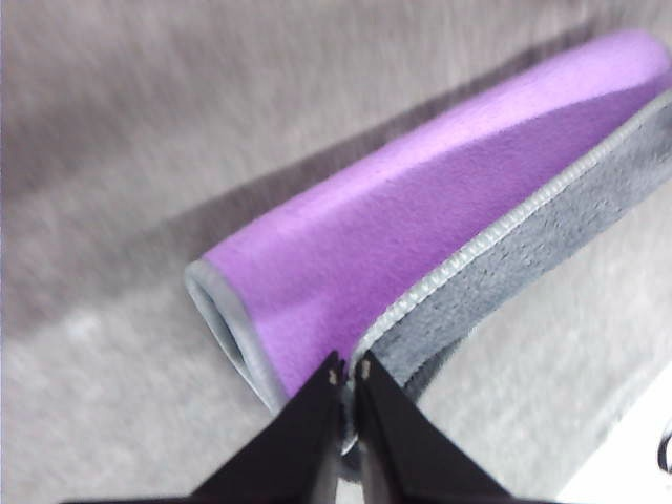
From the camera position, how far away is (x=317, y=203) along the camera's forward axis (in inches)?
6.36

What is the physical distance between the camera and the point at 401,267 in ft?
0.518

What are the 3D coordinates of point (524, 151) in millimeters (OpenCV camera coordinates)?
(68, -39, 187)

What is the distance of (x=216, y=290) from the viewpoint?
14.2cm

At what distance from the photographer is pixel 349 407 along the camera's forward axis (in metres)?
0.108

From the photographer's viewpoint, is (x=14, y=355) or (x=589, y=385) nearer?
(x=14, y=355)

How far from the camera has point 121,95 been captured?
13.1 centimetres

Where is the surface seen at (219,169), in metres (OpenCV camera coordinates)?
(-0.041, -0.026, 0.151)

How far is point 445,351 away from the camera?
0.729 feet

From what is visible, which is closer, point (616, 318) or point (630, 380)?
point (616, 318)

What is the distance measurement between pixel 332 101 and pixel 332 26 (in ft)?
0.079

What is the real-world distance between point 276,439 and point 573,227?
0.180 metres

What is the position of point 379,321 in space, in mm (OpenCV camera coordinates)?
(8, 18, 122)

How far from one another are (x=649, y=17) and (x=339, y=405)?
31.3 cm

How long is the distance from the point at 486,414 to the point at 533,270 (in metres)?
0.112

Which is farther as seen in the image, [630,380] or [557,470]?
[630,380]

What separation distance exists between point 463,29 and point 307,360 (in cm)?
14.9

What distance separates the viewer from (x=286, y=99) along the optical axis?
159 mm

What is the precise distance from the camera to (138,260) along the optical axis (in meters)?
0.142

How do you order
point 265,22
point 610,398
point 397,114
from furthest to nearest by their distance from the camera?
point 610,398 → point 397,114 → point 265,22

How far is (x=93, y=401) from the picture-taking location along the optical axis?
0.472 feet

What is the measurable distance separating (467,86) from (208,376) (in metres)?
0.157

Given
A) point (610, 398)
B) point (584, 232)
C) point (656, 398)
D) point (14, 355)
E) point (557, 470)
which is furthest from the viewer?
point (656, 398)
